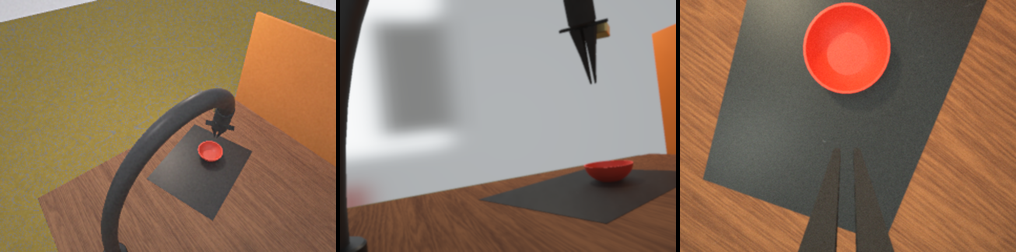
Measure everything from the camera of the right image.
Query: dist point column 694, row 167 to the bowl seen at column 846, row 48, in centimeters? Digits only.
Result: 31.8
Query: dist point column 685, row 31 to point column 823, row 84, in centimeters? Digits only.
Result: 23.6
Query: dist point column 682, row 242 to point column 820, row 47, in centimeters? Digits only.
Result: 41.9
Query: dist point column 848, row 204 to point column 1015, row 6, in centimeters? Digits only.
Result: 38.0
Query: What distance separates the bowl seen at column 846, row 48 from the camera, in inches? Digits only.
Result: 12.2
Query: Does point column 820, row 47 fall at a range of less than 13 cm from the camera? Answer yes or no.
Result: No.
